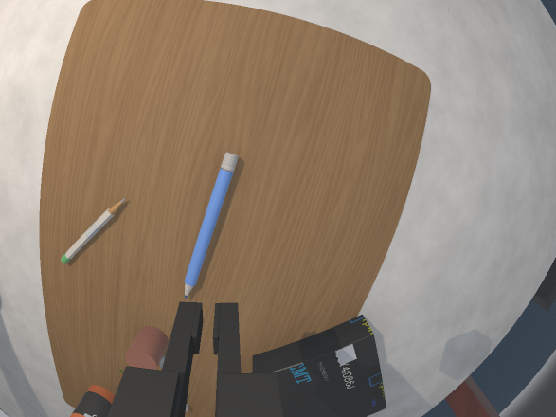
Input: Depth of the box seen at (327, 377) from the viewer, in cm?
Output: 22.4 cm
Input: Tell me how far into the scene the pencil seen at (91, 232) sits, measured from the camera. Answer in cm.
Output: 19.7 cm
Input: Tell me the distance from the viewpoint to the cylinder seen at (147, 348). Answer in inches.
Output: 7.9 in
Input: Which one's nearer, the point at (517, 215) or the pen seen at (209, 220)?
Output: The pen seen at (209, 220)
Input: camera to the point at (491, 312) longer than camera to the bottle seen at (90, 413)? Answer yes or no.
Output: Yes
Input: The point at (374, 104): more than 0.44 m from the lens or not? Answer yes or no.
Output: No
